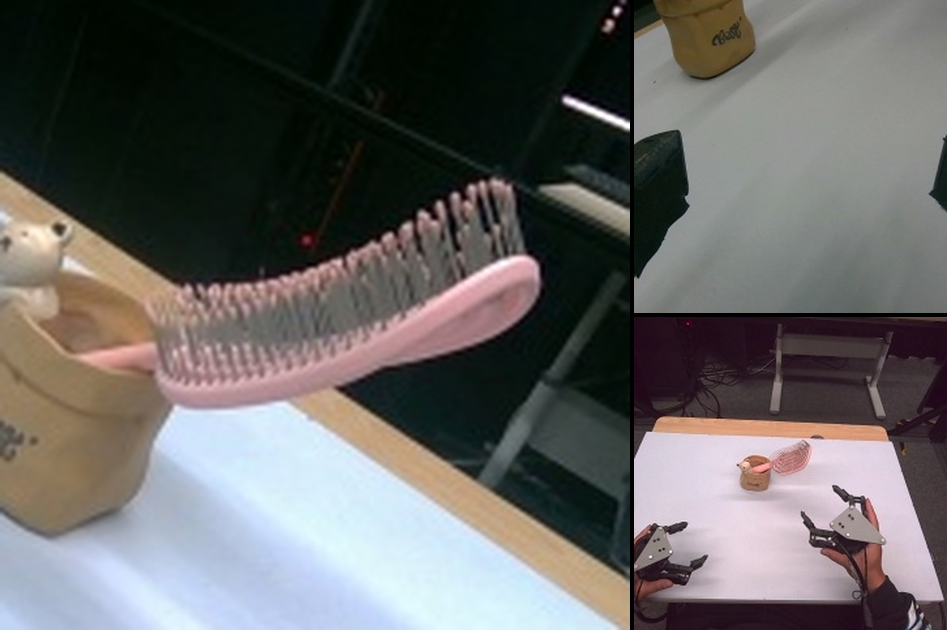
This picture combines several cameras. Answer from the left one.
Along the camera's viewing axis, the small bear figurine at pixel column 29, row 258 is 0.3 m out.
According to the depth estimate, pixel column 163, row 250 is 1.7 m from the camera.
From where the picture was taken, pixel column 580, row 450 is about 1.8 m away.
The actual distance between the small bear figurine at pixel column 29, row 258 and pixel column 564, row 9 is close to 1.5 m.
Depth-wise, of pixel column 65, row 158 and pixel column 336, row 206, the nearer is pixel column 65, row 158.
